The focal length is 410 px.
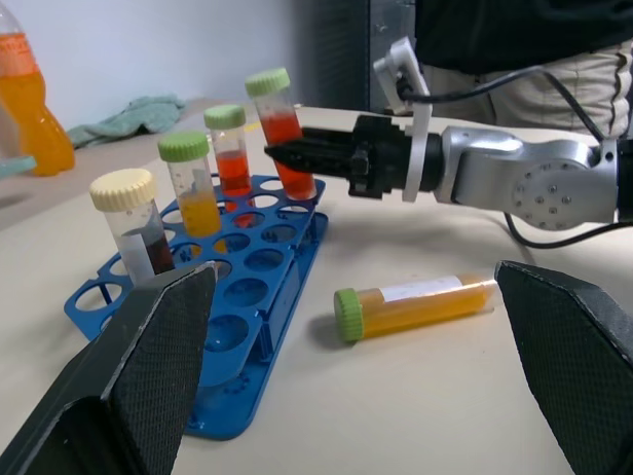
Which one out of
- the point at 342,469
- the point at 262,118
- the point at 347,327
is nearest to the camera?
the point at 342,469

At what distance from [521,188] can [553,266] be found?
7.8 centimetres

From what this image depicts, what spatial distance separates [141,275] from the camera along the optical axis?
0.24 meters

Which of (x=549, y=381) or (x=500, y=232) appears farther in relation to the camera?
(x=500, y=232)

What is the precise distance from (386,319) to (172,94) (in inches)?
29.21

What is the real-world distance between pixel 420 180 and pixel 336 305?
118 mm

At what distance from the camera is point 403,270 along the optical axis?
1.075 ft

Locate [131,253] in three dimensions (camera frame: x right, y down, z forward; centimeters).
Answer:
(-10.6, 0.9, 23.3)

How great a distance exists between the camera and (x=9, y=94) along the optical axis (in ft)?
1.71

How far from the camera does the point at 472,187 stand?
30.6 cm

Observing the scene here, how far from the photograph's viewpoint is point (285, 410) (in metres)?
0.23

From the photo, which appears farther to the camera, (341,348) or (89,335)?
(341,348)

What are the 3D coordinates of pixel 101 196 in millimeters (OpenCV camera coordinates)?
(-112, -21, 212)

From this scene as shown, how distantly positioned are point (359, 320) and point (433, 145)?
145 millimetres

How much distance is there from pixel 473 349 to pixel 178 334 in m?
0.23

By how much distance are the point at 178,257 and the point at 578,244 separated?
32.5 centimetres

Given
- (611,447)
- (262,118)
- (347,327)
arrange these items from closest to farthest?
(611,447), (347,327), (262,118)

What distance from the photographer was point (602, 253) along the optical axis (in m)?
0.33

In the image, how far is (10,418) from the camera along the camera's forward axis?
0.767 ft

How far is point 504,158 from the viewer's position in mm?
286

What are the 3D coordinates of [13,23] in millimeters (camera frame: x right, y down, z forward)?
(-383, -272, 515)

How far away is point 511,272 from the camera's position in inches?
3.67
